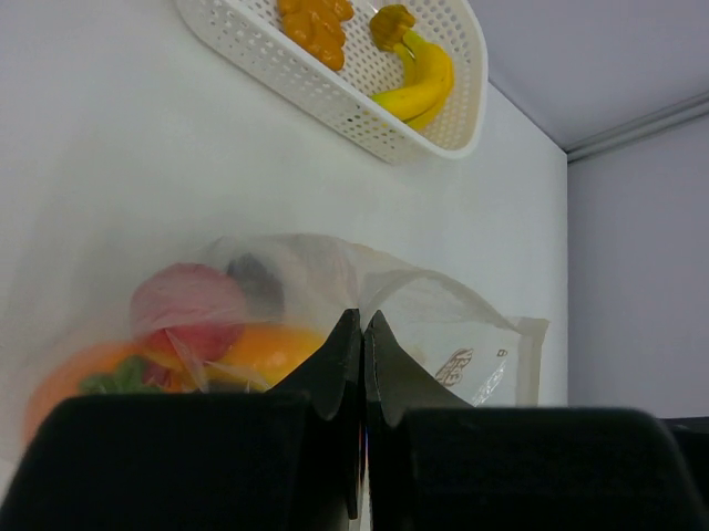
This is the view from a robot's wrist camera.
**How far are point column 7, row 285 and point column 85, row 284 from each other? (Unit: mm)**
Roughly 43 mm in a straight line.

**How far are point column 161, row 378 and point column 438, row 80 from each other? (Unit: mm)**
Roughly 404 mm in a straight line.

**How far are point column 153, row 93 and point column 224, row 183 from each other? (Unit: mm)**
Roughly 89 mm in a straight line.

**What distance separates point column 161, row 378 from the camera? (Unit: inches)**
About 11.3 in.

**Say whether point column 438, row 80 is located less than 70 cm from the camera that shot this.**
yes

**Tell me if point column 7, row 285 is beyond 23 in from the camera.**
no

